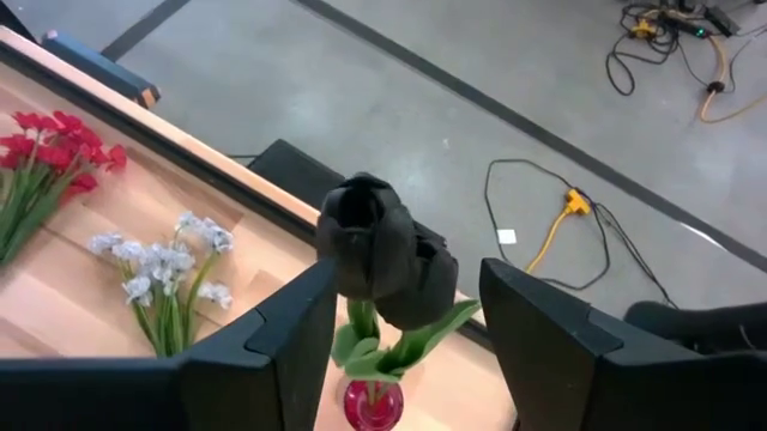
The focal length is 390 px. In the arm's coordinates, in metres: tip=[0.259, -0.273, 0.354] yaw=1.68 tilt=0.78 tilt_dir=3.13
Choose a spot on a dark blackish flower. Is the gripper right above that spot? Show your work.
Dark blackish flower: at (384, 259)
Where the gripper would land: (397, 304)
Error right in the image ≈ -0.008 m
Error up in the image ≈ 0.009 m
Image right, in the arm's axes = (cos(yaw), sin(yaw)) = (cos(1.68), sin(1.68)) = (-0.109, 0.994)
Image up, in the arm's axes = (-sin(yaw), cos(yaw)) = (-0.994, -0.109)
Move = error right × image right + error up × image up = -0.008 × (-0.109, 0.994) + 0.009 × (-0.994, -0.109) = (-0.008, -0.009) m
Goal = tip + move = (0.259, -0.273) + (-0.008, -0.009) = (0.251, -0.282) m
Distance to move = √((-0.008)² + (-0.009)²) = 0.012 m
Lined up (within 0.02 m)? 0.012 < 0.02, so yes
